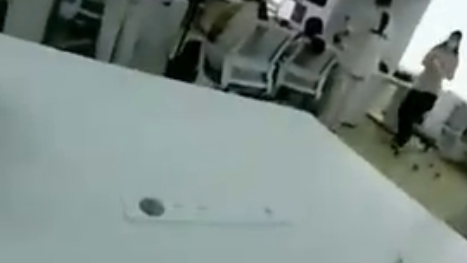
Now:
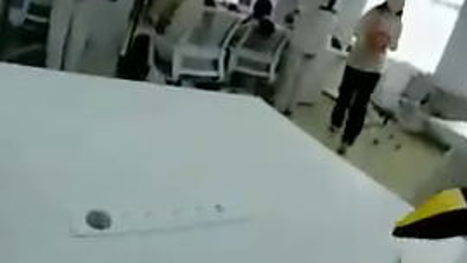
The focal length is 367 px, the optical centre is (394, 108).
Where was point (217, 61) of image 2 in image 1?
[265, 74]
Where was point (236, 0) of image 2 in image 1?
[288, 17]
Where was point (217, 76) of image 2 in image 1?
[264, 89]
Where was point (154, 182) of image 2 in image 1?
[207, 179]
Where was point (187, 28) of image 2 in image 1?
[239, 39]
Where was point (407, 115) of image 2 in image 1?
[448, 143]
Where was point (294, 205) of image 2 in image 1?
[339, 215]
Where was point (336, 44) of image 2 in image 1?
[383, 68]
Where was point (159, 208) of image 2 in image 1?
[211, 203]
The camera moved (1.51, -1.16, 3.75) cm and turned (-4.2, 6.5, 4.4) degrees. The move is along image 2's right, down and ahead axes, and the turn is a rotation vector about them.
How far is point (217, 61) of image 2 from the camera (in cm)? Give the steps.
Same point in image 1: (265, 74)
Lens distortion: too large to triangulate
Depth ≈ 260.2 cm
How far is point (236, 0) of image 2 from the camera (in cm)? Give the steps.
Same point in image 1: (288, 17)
Lens distortion: too large to triangulate
Depth ≈ 342.9 cm
